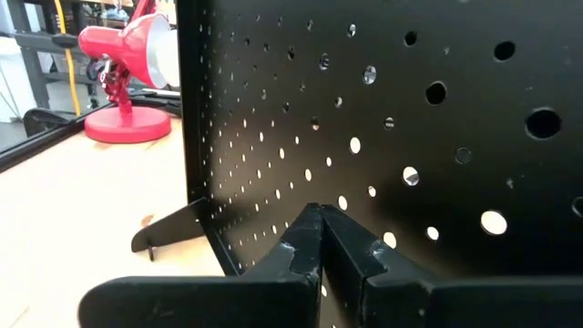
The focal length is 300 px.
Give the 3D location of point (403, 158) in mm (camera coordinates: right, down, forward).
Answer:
(36, -2, 97)

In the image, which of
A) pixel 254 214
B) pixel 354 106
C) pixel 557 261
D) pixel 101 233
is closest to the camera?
pixel 557 261

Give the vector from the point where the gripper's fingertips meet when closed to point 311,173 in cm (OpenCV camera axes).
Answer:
(-0.2, -1.5, 3.0)

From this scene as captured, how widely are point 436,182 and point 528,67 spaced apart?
0.04 m

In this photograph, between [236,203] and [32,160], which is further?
[32,160]

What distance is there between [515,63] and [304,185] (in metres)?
0.10

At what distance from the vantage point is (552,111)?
0.06 metres

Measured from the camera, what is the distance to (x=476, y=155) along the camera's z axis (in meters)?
0.08

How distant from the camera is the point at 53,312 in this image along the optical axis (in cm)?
22.4

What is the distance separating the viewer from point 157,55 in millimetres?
431

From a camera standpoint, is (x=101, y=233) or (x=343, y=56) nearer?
(x=343, y=56)

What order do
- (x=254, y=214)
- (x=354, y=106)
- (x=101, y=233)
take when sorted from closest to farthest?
(x=354, y=106) < (x=254, y=214) < (x=101, y=233)

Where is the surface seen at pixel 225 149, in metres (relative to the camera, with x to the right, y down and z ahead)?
(-0.053, -0.012, 0.227)

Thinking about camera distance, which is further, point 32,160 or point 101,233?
point 32,160

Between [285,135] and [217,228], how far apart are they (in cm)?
15.2

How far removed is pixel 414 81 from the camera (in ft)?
0.29

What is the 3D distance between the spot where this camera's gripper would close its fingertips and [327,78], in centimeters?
5.7

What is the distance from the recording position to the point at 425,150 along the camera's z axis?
0.09m

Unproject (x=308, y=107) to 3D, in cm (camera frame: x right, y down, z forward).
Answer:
(0.6, -2.7, 13.5)

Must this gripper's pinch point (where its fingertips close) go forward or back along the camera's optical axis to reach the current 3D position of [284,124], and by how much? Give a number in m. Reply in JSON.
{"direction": "forward", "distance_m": 0.045}

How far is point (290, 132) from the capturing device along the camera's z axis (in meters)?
0.15

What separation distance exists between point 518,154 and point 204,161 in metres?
0.25

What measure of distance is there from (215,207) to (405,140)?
209 millimetres

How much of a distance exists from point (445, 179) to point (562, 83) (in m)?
0.03

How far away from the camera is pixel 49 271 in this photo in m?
0.26

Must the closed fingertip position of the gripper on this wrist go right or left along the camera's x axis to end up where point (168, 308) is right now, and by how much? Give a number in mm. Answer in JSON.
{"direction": "left", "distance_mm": 25}

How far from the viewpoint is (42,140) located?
43.8 cm
